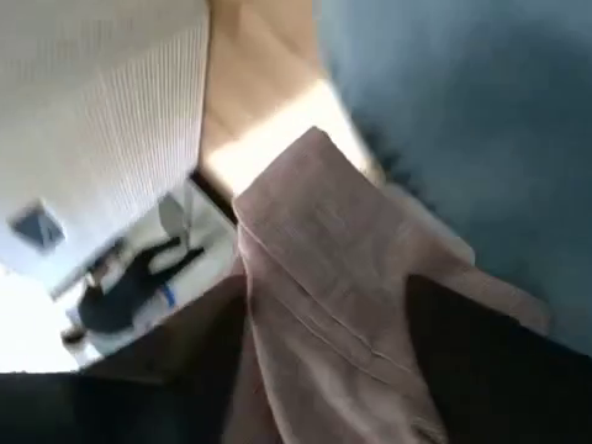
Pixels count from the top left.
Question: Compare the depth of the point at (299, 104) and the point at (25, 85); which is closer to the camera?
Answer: the point at (25, 85)

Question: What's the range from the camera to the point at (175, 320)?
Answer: 0.075m

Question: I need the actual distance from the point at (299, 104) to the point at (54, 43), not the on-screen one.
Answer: 0.153m

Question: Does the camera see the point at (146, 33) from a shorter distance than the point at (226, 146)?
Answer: yes

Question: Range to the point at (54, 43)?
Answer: 0.216m

